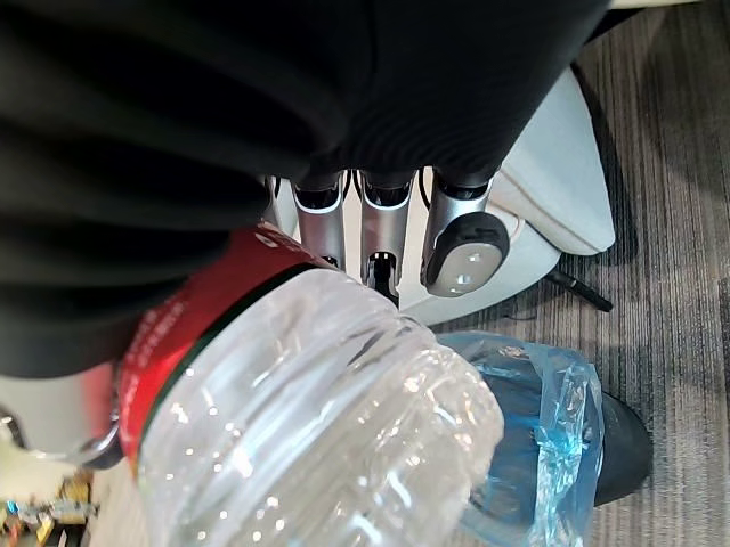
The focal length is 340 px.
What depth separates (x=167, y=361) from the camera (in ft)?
0.246

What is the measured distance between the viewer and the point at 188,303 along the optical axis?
7.7 cm

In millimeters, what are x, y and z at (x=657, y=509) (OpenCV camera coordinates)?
(427, 316, 479)

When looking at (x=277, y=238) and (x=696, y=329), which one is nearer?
(x=277, y=238)

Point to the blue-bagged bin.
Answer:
[535, 423]

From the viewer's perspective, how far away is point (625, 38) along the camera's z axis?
27.16 inches

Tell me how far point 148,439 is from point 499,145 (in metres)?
0.099

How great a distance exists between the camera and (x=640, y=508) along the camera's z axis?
19.43 inches

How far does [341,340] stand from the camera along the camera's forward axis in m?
0.080

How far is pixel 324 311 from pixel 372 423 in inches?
1.08

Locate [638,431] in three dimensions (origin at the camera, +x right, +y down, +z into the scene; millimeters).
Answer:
(402, 206, 489)

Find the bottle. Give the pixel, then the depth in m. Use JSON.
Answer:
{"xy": [309, 423], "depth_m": 0.073}

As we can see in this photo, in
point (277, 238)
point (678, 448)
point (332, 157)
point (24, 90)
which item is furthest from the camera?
point (678, 448)

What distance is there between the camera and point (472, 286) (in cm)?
13.0

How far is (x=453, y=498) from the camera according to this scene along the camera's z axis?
0.081 metres

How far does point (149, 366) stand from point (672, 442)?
0.678 metres

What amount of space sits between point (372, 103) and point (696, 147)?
0.764 m

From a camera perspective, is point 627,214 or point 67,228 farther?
point 627,214

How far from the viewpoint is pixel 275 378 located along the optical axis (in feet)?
0.241
